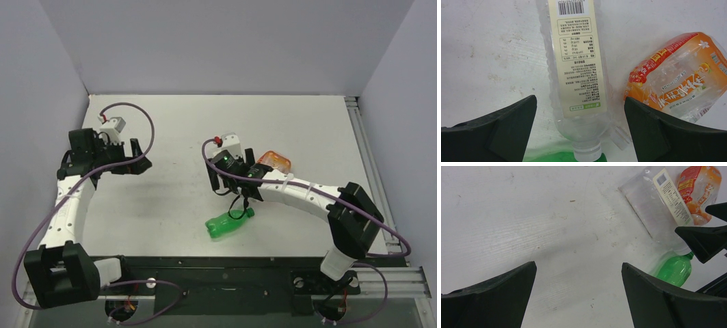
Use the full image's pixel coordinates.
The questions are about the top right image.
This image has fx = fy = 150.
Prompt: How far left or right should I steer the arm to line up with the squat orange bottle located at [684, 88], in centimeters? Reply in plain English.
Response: 14.4 cm right, approximately.

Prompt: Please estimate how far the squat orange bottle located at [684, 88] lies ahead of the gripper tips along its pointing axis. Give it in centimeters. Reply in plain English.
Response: 4.0 cm ahead.

